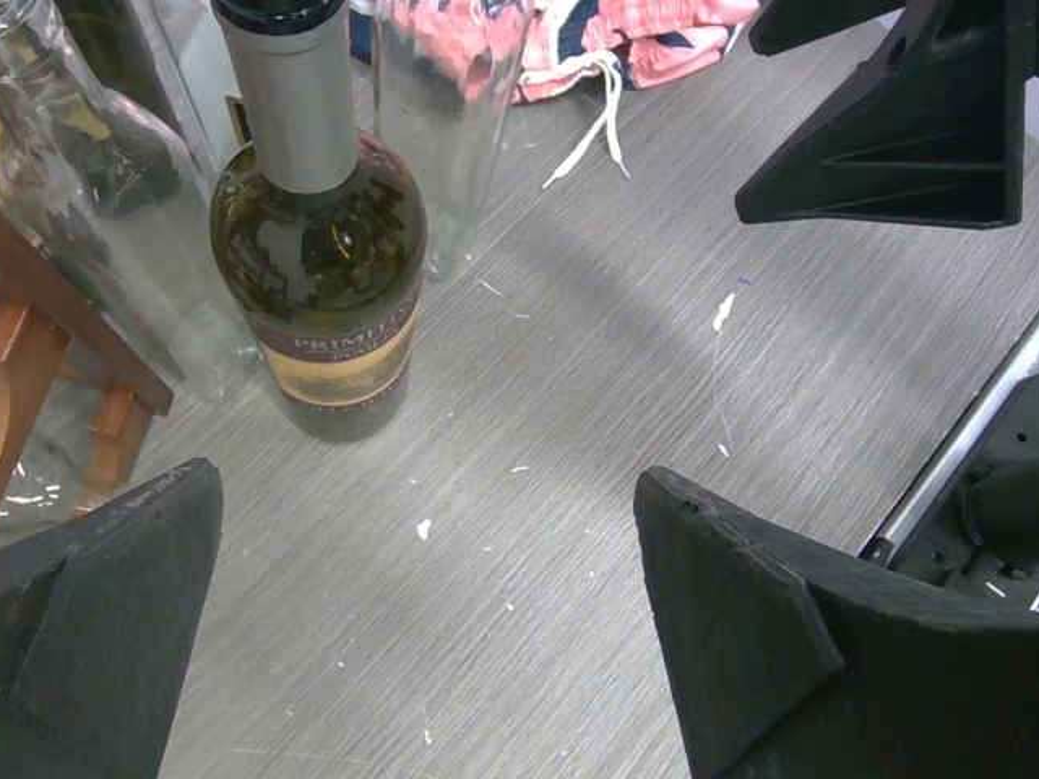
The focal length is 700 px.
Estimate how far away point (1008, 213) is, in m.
0.199
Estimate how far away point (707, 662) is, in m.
0.109
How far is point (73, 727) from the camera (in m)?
0.089
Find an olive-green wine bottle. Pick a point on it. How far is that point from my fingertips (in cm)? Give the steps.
Where the fingertips would meet: pixel (426, 478), depth: about 14.9 cm
Olive-green wine bottle: pixel (315, 215), depth: about 20.6 cm
Forward = object depth - fingertip depth = 20.6 - 14.9 = 5.7 cm
Right of the fingertips: about -3.3 cm
Down from the fingertips: about -7.1 cm
Straight-line distance = sqrt(forward^2 + right^2 + down^2) = sqrt(5.7^2 + (-3.3)^2 + (-7.1)^2) = 9.7 cm
